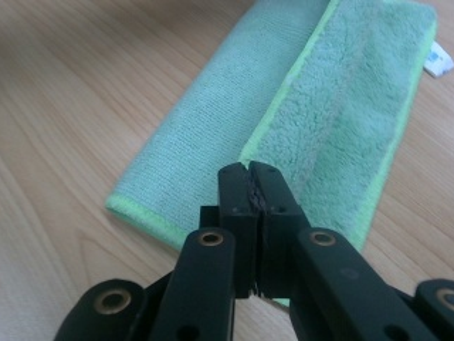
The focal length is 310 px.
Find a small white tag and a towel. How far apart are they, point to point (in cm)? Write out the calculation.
Small white tag: pixel (437, 63), depth: about 21.5 cm
Towel: pixel (295, 101), depth: about 16.4 cm
Offset across the image: about 11.9 cm
Depth offset = 21.5 - 16.4 = 5.1 cm
Total distance = sqrt(offset across the image^2 + depth offset^2) = sqrt(11.9^2 + 5.1^2) = 12.9 cm
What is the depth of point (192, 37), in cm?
22.5
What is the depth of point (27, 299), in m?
0.14
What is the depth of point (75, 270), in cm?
14.5
